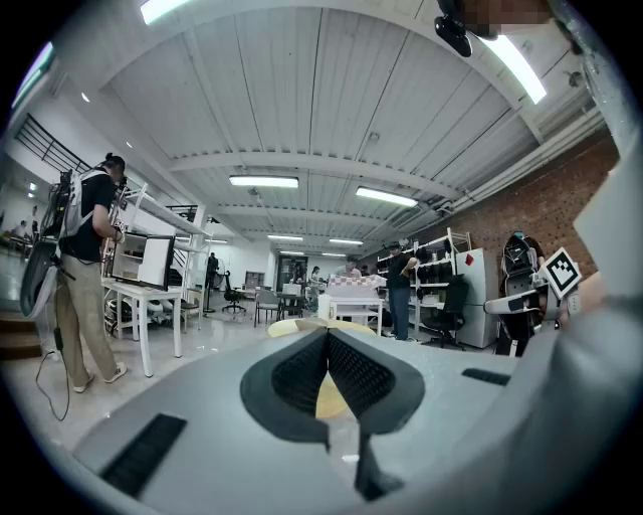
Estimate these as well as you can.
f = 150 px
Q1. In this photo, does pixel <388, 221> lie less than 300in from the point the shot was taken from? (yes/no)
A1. yes

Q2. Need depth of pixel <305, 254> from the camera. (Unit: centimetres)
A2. 537.7

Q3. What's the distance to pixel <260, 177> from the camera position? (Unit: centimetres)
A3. 214.3

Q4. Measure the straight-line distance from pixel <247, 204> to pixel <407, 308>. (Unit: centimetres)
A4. 434.2

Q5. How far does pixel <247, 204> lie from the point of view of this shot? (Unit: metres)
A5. 3.715

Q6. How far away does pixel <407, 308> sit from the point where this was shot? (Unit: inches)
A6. 88.0

